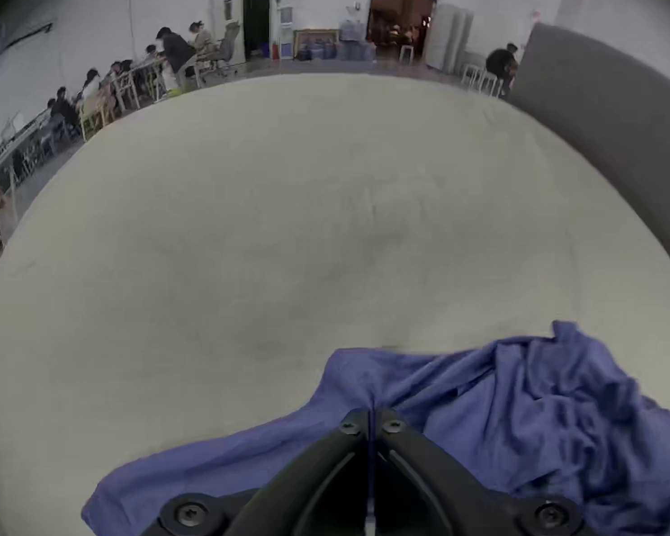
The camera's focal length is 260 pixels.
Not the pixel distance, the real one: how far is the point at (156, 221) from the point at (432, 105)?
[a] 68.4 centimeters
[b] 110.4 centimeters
[a]
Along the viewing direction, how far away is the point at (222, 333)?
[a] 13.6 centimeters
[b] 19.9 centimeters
[b]
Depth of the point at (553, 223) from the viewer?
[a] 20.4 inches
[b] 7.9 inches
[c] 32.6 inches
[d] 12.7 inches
[d]
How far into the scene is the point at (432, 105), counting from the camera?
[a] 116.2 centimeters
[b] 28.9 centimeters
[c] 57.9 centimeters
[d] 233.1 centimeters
[c]
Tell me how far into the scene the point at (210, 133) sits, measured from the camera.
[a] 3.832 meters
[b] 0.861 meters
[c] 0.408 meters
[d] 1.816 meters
[c]
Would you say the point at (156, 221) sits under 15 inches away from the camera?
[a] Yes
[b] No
[a]
